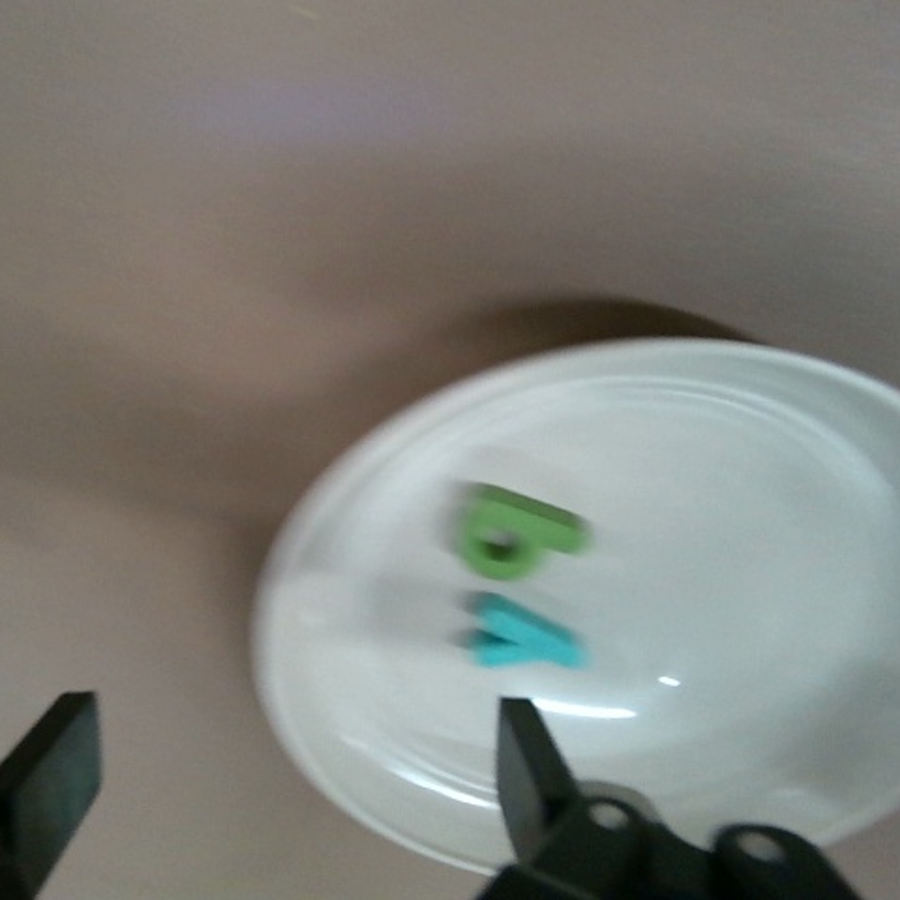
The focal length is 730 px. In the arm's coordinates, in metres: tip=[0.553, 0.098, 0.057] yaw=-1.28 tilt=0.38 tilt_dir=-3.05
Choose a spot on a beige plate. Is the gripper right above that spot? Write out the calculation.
Beige plate: pixel (816, 544)
Spot straight below the gripper: (324, 585)
Gap right in the picture ≈ 0.134 m
Gap up in the picture ≈ 0.014 m
Picture right, in the arm's axes = (cos(yaw), sin(yaw)) = (cos(-1.28), sin(-1.28)) = (0.287, -0.958)
Picture up, in the arm's axes = (-sin(yaw), cos(yaw)) = (0.958, 0.287)
Move = gap right × picture right + gap up × picture up = 0.134 × (0.287, -0.958) + 0.014 × (0.958, 0.287) = (0.052, -0.124) m
Target = tip + move = (0.553, 0.098) + (0.052, -0.124) = (0.605, -0.026) m
Length of the move = √(0.052² + (-0.124)²) = 0.134 m
Lined up (within 0.02 m)? 0.134 ≥ 0.02, so no
